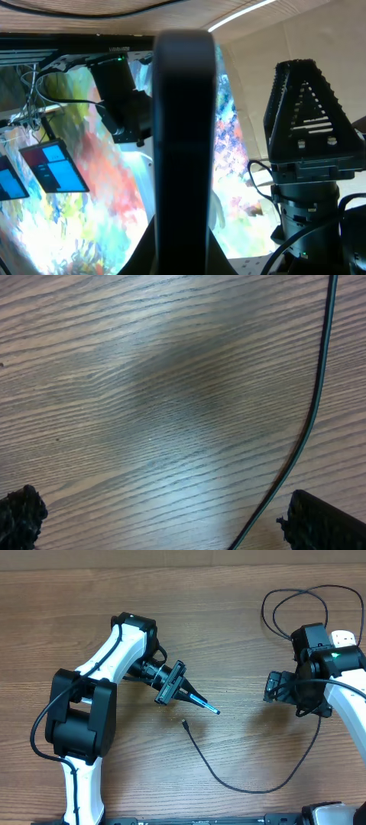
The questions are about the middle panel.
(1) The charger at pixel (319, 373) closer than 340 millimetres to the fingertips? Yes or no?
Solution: Yes
